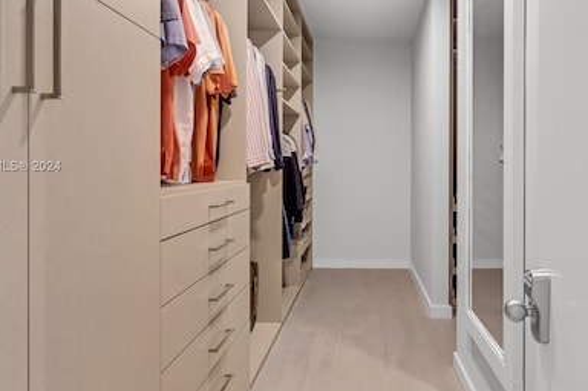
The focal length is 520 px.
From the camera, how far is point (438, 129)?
141 inches

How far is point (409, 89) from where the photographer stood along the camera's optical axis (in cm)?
538

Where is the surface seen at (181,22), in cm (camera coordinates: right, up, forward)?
(-31, 48, 146)

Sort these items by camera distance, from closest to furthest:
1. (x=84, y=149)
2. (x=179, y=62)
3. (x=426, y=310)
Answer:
1. (x=84, y=149)
2. (x=179, y=62)
3. (x=426, y=310)

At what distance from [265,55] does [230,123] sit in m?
1.17

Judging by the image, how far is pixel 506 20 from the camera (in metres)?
1.72

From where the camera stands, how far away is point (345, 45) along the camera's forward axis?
17.9ft

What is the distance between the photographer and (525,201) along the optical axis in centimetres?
160

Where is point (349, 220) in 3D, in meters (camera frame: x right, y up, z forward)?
(0.61, -0.26, 5.54)

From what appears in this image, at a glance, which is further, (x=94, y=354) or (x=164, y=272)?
(x=164, y=272)

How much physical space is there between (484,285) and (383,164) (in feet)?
11.2

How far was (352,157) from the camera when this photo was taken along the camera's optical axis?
551 centimetres

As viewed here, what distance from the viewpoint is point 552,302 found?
29.5 inches

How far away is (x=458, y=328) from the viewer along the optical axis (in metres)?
2.69

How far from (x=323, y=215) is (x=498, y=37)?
12.5ft

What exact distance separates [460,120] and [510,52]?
3.25ft

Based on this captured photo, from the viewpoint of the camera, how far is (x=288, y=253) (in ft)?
11.9

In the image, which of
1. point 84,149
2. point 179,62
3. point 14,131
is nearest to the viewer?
point 14,131

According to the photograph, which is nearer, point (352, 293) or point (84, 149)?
point (84, 149)

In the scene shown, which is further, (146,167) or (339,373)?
(339,373)

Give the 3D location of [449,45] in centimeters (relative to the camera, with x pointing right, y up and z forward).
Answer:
(110, 106, 352)

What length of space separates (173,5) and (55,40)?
0.63 metres

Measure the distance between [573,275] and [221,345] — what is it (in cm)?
146
